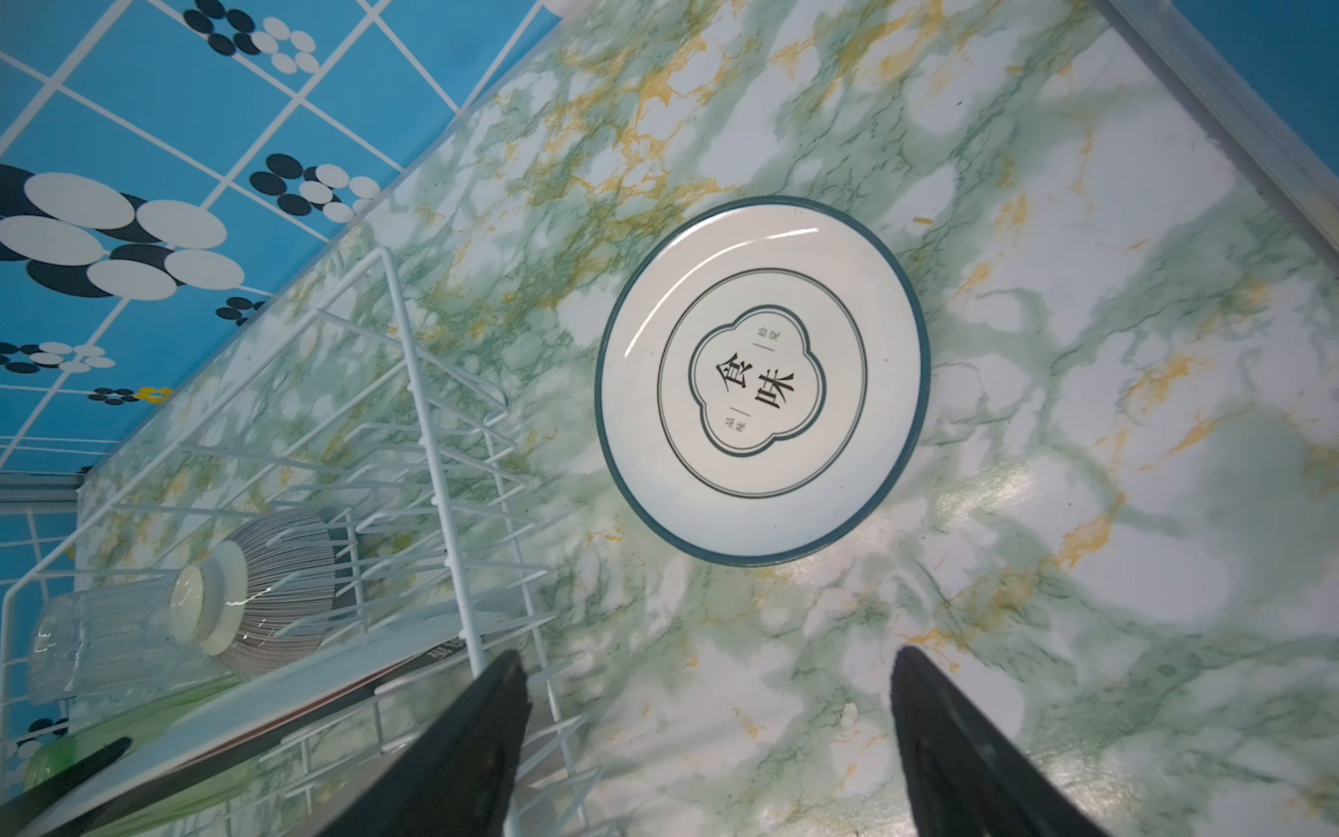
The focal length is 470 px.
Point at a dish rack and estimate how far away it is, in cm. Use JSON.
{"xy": [369, 475], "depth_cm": 38.5}
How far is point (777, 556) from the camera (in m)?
0.219
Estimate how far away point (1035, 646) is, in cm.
19.7
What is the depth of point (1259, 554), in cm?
17.5
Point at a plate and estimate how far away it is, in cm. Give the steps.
Location: (764, 367)
Edge pixels: (762, 198), (762, 565)
Span in pixels = 565 - 198 = 367 px
Actual span ≈ 17.7 cm
Distance from the camera = focal length * actual span / span in pixels = 470 * 17.7 / 367 = 22.7 cm
